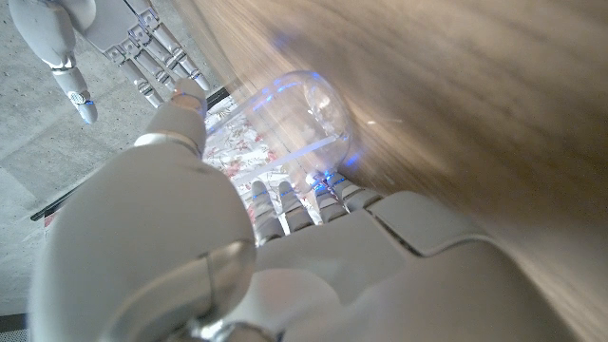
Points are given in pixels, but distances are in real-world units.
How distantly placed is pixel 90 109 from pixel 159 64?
0.329 feet

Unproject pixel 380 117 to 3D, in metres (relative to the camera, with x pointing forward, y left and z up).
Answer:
(0.099, -0.038, 0.025)

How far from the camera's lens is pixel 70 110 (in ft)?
2.258

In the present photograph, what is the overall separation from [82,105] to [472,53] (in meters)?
0.371

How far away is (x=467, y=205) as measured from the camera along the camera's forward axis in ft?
0.275

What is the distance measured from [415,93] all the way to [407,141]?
0.023 meters

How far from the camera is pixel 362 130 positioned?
4.68 inches

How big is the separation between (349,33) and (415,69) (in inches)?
1.23

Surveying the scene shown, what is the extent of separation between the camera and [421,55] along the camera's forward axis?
6.4 cm

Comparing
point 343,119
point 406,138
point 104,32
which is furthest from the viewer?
point 104,32

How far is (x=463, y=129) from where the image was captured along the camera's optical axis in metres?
0.067

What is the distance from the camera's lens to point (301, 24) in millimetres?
110

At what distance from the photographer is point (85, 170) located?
0.841 meters

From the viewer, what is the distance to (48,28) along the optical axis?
21.3 centimetres

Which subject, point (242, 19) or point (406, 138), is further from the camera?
point (242, 19)

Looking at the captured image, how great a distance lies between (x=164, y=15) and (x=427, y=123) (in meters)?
0.897

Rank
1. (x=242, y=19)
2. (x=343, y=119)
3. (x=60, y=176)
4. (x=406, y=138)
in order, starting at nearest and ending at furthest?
(x=406, y=138), (x=343, y=119), (x=242, y=19), (x=60, y=176)

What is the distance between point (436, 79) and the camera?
0.211 feet

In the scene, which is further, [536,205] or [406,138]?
[406,138]

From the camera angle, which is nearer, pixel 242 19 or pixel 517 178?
pixel 517 178

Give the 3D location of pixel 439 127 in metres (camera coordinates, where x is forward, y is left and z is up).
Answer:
(0.074, -0.049, 0.015)

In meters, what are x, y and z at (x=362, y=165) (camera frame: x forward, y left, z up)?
(0.146, -0.043, 0.006)
